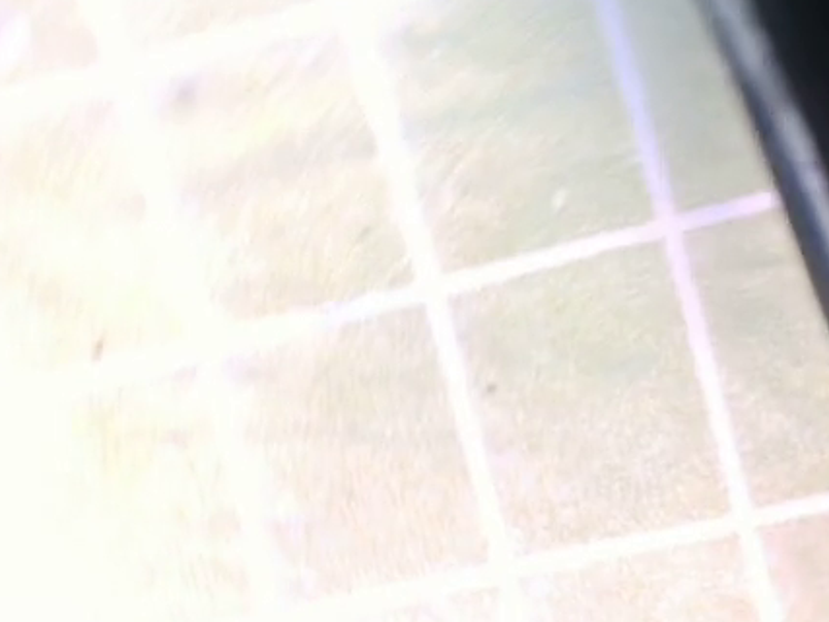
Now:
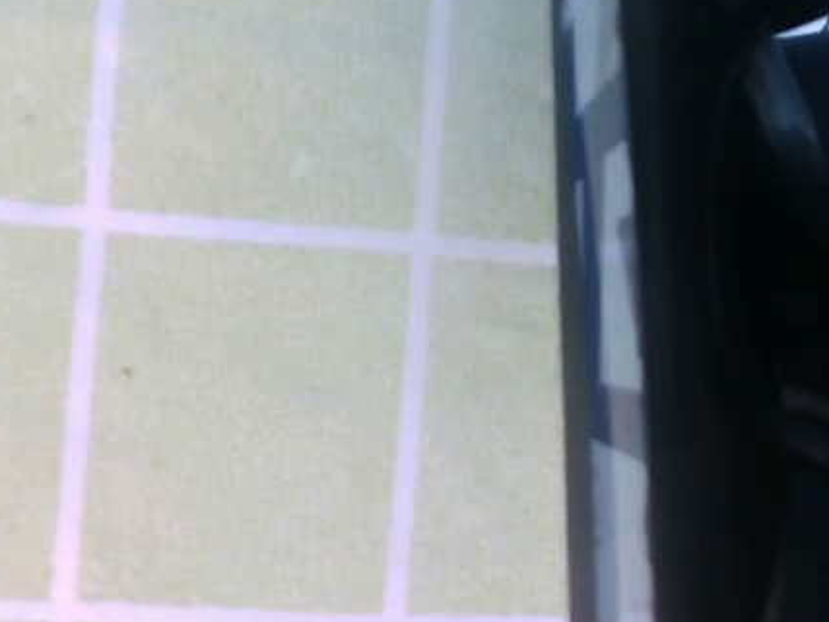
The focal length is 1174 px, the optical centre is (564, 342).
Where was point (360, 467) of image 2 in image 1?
[678, 409]
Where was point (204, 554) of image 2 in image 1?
[588, 505]
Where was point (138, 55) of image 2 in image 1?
[421, 160]
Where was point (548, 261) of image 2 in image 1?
[768, 204]
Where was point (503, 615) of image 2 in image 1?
[827, 489]
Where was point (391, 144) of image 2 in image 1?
[619, 157]
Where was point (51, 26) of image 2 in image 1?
[357, 162]
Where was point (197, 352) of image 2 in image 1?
[533, 361]
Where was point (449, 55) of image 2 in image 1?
[641, 70]
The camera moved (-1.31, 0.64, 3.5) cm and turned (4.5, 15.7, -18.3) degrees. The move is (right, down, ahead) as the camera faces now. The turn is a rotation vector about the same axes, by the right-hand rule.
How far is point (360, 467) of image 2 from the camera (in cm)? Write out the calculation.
In image 1: (678, 409)
Lens distortion: small
With the camera's turn undone = (678, 409) rotated by (-4.5, -15.7, 18.3) degrees = (316, 484)
Disparity in x = 316 - 360 = -44 px
Pixels from centre = 316 - 564 = -248 px
Depth = (focal length * move right - pixels from centre * move ahead) / disparity = (1174 * (-1.31) - (-248) * 3.5) / (-44) = (-1537.94 - (-868)) / (-44) = -669.94 / (-44) = 15.2 cm
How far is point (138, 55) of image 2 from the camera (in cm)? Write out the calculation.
In image 1: (421, 160)
Lens distortion: small
With the camera's turn undone = (421, 160) rotated by (-4.5, -15.7, 18.3) degrees = (139, 153)
Disparity in y = 153 - 55 = 98 px
Pixels from centre = 153 - 342 = -189 px
Depth = (focal length * move down - pixels from centre * move ahead) / disparity = (1174 * 0.64 - (-189) * 3.5) / 98 = (751.36 - (-661.5)) / 98 = 1412.86 / 98 = 14.4 cm
